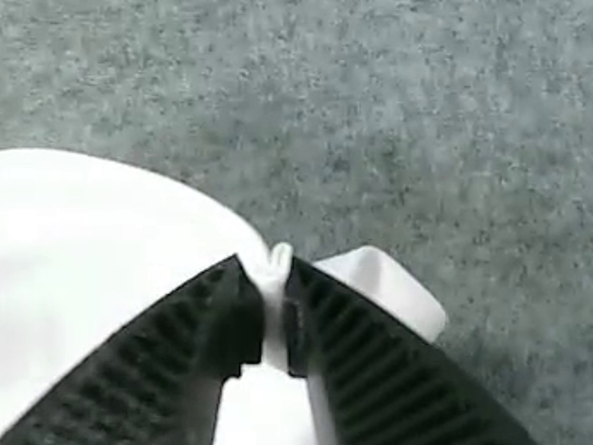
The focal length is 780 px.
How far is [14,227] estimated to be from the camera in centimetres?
17.3

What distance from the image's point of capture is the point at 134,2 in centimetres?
21.4

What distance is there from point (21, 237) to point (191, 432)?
0.294ft

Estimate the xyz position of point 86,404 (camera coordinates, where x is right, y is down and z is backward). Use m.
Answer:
(-0.026, 0.022, -0.099)

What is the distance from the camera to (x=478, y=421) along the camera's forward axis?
9.5 centimetres

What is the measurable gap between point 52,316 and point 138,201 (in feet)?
0.101

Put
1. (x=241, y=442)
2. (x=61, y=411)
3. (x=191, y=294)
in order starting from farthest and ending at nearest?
1. (x=241, y=442)
2. (x=191, y=294)
3. (x=61, y=411)

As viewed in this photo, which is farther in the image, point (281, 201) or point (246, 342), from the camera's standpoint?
point (281, 201)

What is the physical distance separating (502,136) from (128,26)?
105mm

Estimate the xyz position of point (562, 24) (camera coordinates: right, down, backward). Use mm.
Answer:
(66, -49, -189)

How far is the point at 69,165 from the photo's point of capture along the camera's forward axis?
0.560 feet

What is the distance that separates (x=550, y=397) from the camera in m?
0.166

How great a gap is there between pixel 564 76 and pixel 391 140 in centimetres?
4.4

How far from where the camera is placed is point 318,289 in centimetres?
12.6

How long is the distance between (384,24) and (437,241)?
5.9cm

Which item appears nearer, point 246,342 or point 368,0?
point 246,342

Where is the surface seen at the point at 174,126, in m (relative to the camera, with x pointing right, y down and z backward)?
(-0.031, -0.025, -0.201)

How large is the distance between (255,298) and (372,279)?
41 mm

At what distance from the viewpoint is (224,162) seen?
195 mm

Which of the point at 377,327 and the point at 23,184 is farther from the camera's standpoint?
the point at 23,184

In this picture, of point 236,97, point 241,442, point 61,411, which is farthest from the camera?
point 236,97

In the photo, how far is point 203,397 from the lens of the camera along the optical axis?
108mm

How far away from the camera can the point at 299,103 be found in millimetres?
195
